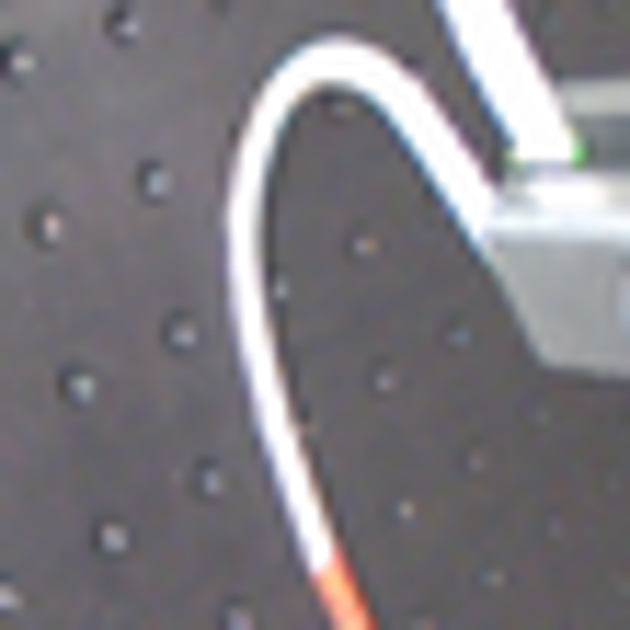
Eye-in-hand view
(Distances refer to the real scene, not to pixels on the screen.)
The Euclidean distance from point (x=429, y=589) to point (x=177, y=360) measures 3.4 inches.
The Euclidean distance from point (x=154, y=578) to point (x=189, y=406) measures 1.1 inches.
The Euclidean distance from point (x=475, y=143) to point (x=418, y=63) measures 0.9 inches.
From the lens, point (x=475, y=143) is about 11.8 inches away.
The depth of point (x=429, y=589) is 11.7 inches.
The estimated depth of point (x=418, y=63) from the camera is 11.3 inches.
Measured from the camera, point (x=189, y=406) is 10.0 inches away.
